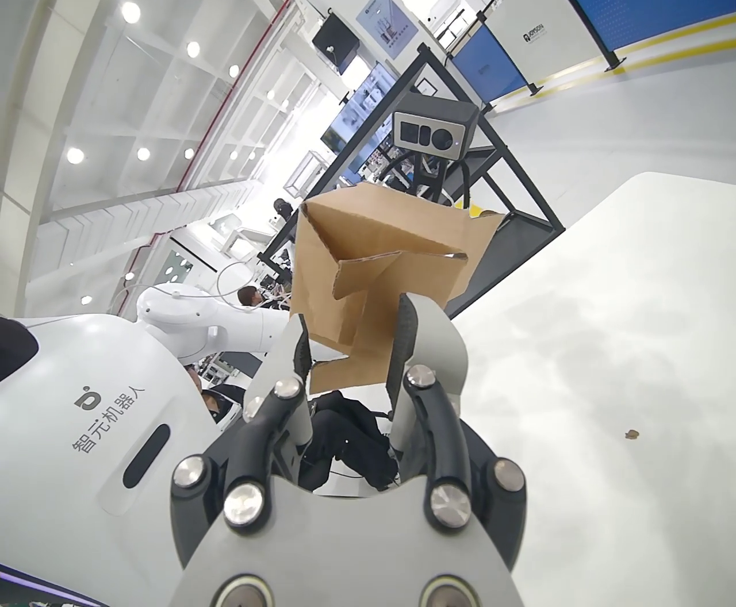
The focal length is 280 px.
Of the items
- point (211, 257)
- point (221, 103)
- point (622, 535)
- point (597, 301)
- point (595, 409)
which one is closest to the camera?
point (622, 535)

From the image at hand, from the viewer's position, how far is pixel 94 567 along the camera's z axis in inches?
8.39

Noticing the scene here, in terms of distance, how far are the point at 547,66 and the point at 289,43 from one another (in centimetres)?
390.7

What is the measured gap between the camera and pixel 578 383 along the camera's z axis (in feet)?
1.241

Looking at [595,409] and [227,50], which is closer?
[595,409]

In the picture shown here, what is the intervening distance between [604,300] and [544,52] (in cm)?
419.8

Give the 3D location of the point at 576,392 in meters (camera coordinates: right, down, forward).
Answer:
(0.303, 0.129, 0.373)

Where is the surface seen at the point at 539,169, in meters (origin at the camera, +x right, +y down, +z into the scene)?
(1.536, -1.116, 2.265)

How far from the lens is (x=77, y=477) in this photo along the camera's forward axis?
21.2 centimetres

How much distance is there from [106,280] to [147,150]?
2173mm

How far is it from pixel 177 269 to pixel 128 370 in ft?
19.589

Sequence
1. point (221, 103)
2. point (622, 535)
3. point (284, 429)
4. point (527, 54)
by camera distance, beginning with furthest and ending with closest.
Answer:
point (221, 103), point (527, 54), point (622, 535), point (284, 429)

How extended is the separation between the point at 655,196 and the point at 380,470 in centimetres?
111.4

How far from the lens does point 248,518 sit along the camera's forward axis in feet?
0.171

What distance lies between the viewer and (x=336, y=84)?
4.540m

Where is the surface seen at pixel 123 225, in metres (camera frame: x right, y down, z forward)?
(-3.392, -1.090, 3.841)

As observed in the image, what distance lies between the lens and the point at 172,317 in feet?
1.444

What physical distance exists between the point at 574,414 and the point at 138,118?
16.880 feet

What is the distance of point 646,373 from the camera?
32.1cm

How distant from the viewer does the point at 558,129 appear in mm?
2490

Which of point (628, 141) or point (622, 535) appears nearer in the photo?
point (622, 535)

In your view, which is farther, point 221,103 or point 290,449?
point 221,103

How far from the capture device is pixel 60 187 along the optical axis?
310.9cm
